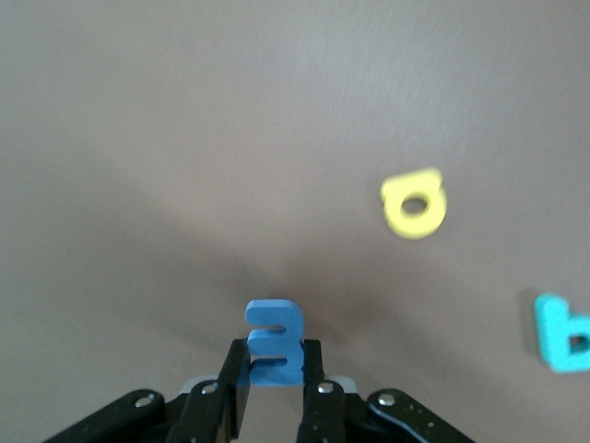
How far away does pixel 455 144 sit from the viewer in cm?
15.0

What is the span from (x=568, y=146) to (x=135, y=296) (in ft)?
0.678

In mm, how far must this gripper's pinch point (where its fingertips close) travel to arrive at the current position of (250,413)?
37

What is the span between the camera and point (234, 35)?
15.8 centimetres

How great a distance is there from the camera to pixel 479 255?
0.154m

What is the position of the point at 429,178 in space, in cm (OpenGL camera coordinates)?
(5.4, 1.9, -14.8)

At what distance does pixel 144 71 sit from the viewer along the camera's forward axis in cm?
16.5

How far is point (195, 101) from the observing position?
16.4 cm

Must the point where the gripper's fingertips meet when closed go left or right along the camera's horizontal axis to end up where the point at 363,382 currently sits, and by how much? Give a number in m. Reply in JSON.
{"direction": "right", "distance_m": 0.041}

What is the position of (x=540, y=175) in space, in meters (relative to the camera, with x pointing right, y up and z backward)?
(0.101, 0.021, -0.147)

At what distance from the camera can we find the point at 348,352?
0.549ft

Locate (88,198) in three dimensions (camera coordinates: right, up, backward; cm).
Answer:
(-10.5, 1.3, -17.7)

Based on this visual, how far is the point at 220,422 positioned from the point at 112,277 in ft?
0.372

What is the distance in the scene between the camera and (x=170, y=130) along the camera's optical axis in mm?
167

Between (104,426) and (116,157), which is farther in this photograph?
(116,157)

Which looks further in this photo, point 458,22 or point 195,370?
point 195,370

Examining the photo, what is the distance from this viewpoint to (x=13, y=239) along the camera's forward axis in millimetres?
185

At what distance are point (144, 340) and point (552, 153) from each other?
8.13 inches

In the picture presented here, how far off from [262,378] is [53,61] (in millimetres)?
179

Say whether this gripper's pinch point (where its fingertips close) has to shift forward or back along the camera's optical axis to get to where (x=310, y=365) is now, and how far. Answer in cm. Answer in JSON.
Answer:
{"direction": "back", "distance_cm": 2.8}

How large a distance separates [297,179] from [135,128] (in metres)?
0.081

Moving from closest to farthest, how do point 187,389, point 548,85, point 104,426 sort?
point 104,426
point 548,85
point 187,389

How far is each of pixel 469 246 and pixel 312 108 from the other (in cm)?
9.1

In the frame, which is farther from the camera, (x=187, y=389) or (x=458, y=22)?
(x=187, y=389)

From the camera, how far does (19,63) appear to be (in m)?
0.173

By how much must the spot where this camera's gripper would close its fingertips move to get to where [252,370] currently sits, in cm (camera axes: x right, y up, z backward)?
(-0.9, 0.0, 1.2)

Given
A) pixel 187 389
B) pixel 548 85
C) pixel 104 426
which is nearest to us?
pixel 104 426
